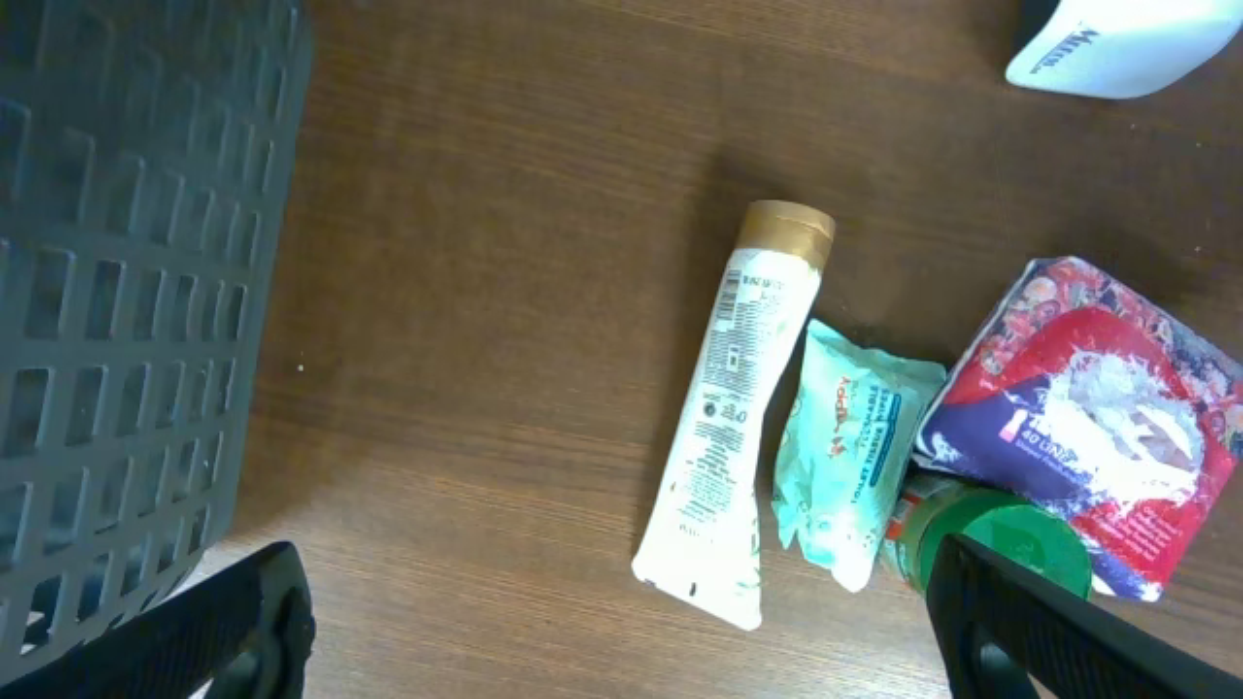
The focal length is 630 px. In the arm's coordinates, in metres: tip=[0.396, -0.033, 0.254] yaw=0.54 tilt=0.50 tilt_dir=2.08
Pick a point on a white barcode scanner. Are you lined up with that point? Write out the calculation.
White barcode scanner: pixel (1111, 49)
Where the gripper would land: (614, 429)
Error right in the image ≈ 0.255 m
Error up in the image ≈ 0.200 m
Image right, in the arm's axes = (cos(yaw), sin(yaw)) = (cos(0.54), sin(0.54)) = (0.858, 0.514)
Image up, in the arm's axes = (-sin(yaw), cos(yaw)) = (-0.514, 0.858)
Move = error right · image right + error up · image up = 0.255 · (0.858, 0.514) + 0.200 · (-0.514, 0.858) = (0.116, 0.303) m
New position = tip + move = (0.396, -0.033) + (0.116, 0.303) = (0.512, 0.270) m
Length of the move = √(0.116² + 0.303²) = 0.324 m
Lined up (within 0.02 m)? 0.324 ≥ 0.02, so no
